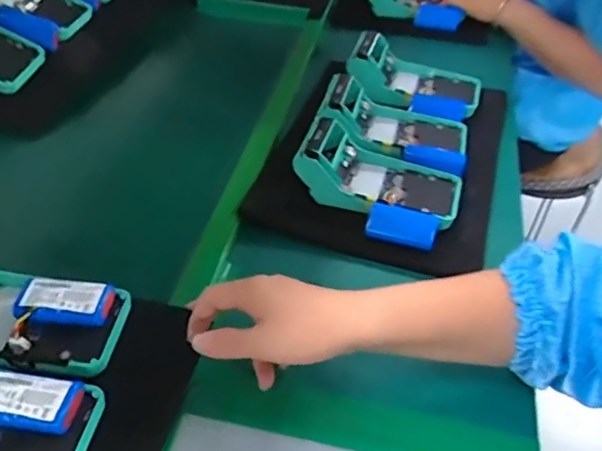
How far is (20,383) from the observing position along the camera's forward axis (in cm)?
38.3

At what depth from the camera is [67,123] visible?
2.372 feet

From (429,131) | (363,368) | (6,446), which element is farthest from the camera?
(429,131)

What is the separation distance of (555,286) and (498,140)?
15.15 inches

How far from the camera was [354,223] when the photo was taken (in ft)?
1.84

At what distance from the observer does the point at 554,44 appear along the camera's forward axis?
77.5 cm

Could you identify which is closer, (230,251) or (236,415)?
(236,415)

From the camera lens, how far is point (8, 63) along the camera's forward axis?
662 millimetres

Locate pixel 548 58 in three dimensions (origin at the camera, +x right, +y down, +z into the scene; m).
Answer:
(0.363, -0.244, 0.785)

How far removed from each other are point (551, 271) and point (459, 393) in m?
0.14

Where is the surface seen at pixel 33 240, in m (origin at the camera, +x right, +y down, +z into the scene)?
(-0.355, 0.020, 0.748)

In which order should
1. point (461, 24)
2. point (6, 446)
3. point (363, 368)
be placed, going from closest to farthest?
point (6, 446)
point (363, 368)
point (461, 24)

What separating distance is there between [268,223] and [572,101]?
2.010ft

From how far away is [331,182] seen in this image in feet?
1.81

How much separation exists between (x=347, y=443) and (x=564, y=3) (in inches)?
27.04

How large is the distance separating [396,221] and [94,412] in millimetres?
310

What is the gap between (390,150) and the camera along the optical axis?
610 mm

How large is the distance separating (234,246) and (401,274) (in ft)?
0.55

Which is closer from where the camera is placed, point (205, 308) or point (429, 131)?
point (205, 308)

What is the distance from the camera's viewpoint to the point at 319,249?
55.1cm

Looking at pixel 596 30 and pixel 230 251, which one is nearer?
pixel 230 251

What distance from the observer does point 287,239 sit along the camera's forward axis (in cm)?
55.8

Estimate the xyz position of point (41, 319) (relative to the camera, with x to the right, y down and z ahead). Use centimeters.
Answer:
(-19.8, 7.2, 43.0)
